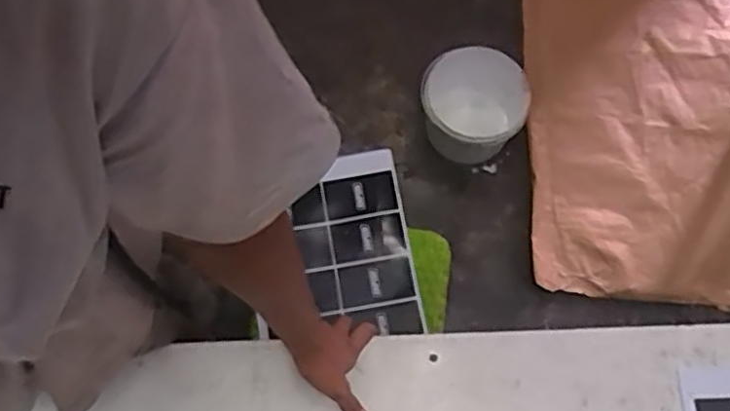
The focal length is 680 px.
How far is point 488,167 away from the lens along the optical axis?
1596mm

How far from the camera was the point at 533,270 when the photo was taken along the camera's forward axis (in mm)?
1505

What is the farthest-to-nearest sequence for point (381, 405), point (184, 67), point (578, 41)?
point (578, 41)
point (381, 405)
point (184, 67)

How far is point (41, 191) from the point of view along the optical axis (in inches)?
12.17

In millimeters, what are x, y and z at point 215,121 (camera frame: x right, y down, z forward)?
(-77, -44, 350)

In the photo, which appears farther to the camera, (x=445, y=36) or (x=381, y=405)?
(x=445, y=36)

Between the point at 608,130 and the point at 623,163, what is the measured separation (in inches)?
3.46

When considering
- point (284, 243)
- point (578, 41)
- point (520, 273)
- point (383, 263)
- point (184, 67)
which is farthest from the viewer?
point (578, 41)

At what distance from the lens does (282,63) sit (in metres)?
0.380

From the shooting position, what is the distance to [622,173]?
5.248 ft

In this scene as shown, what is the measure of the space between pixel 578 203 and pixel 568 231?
75 millimetres

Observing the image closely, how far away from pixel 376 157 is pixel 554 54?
82.4cm

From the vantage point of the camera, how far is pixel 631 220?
1.548m

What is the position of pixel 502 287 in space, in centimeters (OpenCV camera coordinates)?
(30.5, 18.2, 149.6)

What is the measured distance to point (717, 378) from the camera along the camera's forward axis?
77.8 centimetres

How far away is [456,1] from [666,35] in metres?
0.541

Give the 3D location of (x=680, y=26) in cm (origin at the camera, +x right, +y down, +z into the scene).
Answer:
(80.8, -45.7, 173.2)

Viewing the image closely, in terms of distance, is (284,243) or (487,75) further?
(487,75)

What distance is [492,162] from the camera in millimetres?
1597

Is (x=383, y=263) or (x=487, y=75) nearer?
(x=383, y=263)

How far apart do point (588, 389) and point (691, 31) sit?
129.5 centimetres

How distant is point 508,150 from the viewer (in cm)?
159.2

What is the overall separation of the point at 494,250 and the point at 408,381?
800mm
